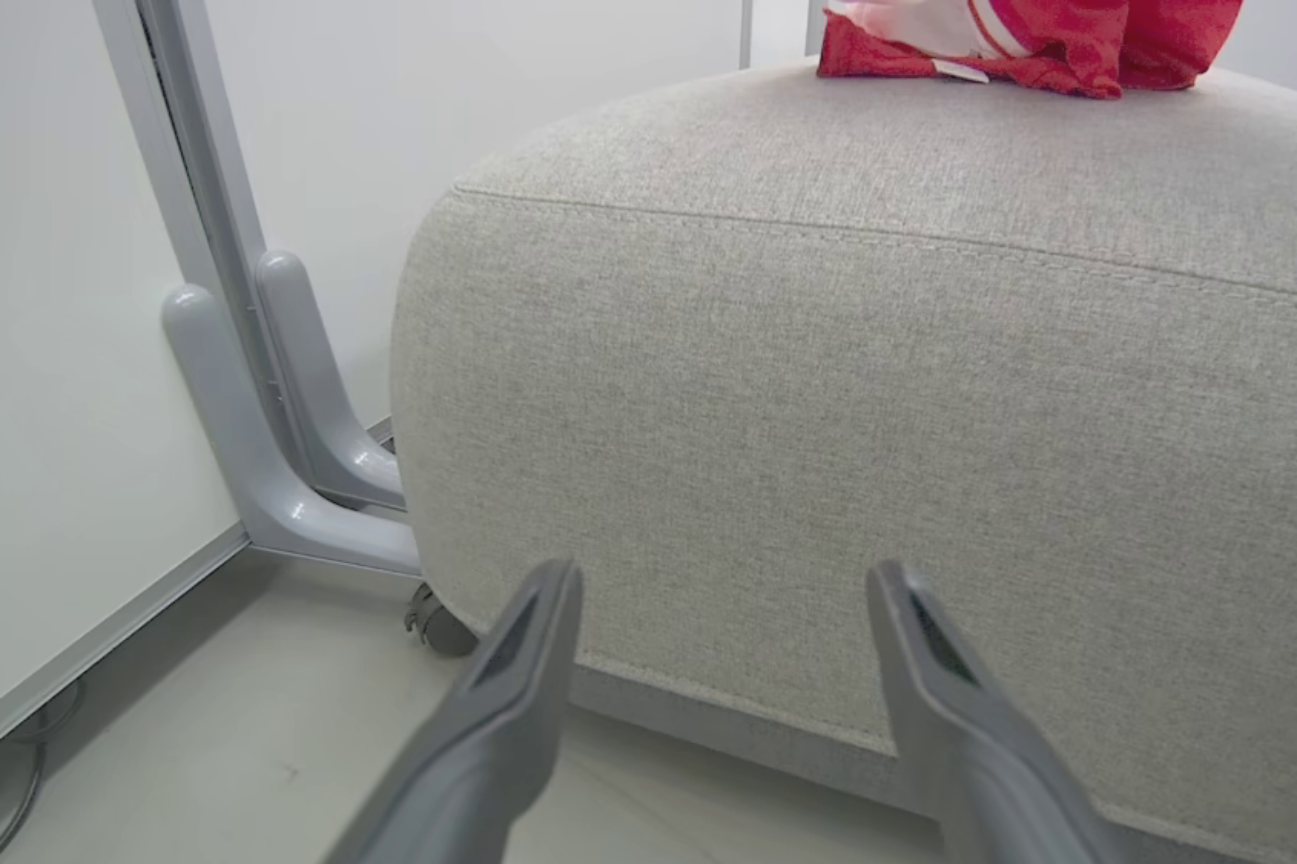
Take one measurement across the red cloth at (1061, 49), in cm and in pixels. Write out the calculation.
Actual size ≈ 17.1 cm
Edges: (823, 49), (1217, 49)
Size in the image = 1217 - 823 = 394 px
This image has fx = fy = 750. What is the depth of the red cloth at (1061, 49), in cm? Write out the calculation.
Depth = focal length * actual size / size in the image = 750 * 17.1 / 394 = 32.6 cm
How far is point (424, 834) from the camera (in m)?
0.068
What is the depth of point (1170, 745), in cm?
28.3
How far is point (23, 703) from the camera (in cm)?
40.9
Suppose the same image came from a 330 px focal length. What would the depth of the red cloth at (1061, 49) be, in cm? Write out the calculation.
Depth = focal length * actual size / size in the image = 330 * 17.1 / 394 = 14.3 cm
